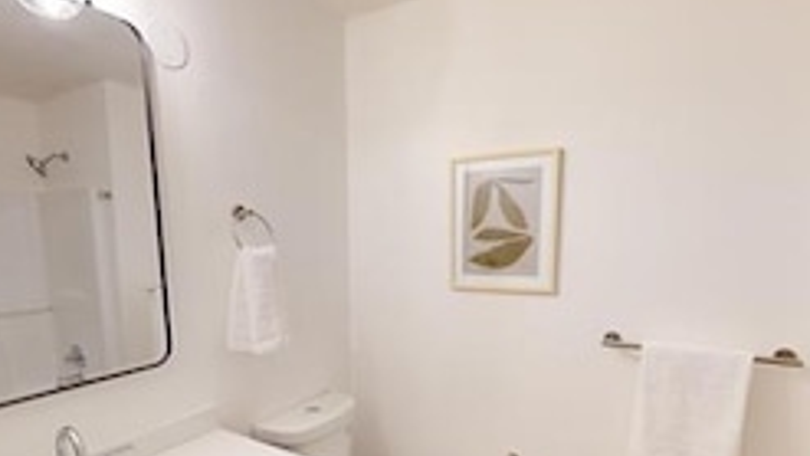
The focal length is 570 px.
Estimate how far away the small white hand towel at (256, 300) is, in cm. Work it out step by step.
Opposite edges: (256, 246), (256, 354)
Real size: about 29.8 cm
Size in pixels = 354 - 246 = 108 px
Depth = focal length * real size / size in pixels = 570 * 29.8 / 108 = 157.3 cm
